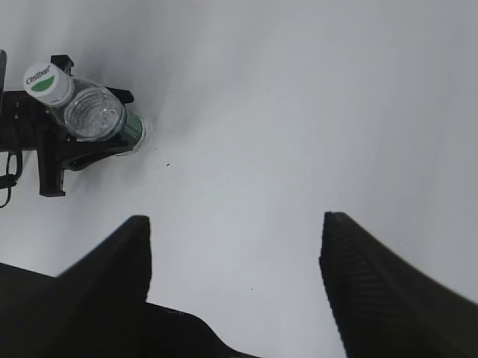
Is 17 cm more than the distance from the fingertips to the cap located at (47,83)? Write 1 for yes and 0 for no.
0
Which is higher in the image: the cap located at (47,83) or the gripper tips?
the cap located at (47,83)
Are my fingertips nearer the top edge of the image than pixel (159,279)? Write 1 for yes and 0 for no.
1
